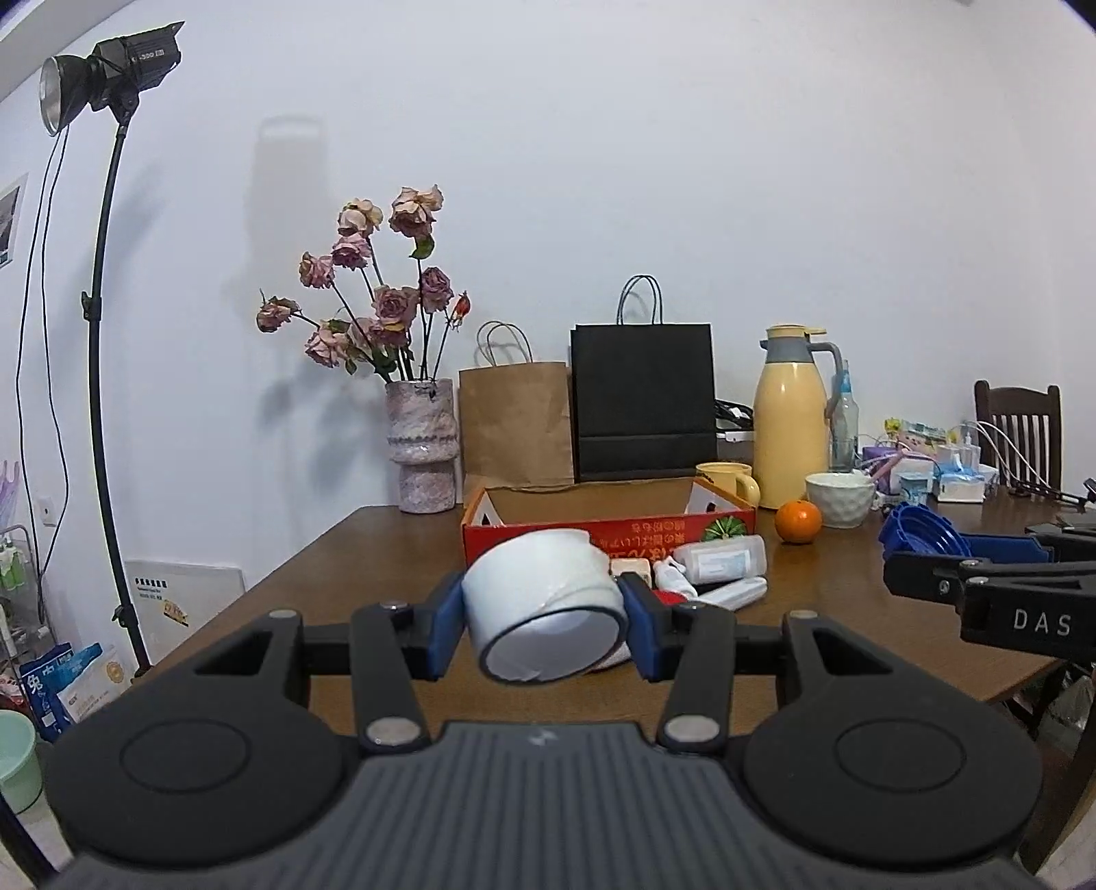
### For a two-finger grasp, how wide is the white tape roll at pixel (542, 598), in centimeters? Format: JSON
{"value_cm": 4.0}

### Which is the far one, the white tape roll at pixel (542, 598) or the mottled vase at pixel (424, 446)? Format: JSON
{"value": "mottled vase"}

### Find the depth of the brown paper bag at pixel (515, 409). Use centimeters. Format: JSON
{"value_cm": 94.4}

### Distance between the mottled vase at pixel (424, 446) and the white tape roll at pixel (542, 598) please
Use centimeters. Format: JSON
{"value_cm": 79.6}

